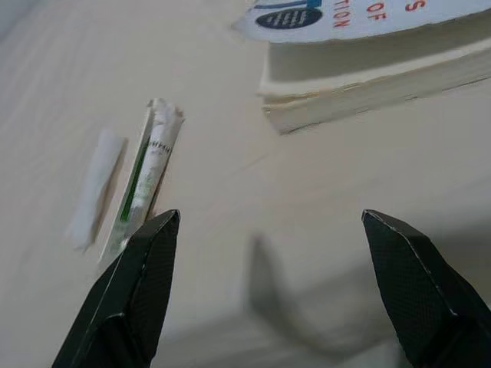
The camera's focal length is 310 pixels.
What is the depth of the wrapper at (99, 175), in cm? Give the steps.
Real size ≈ 10.9 cm
Endpoints: (75, 248), (114, 133)
Size in pixels = √((114 - 75)² + (248 - 133)²) = 121 px
Depth = focal length × real size / size in pixels = 310 × 10.9 / 121 = 27.9 cm
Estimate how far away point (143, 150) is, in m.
0.257
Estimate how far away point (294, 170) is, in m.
0.174
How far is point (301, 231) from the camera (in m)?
0.160
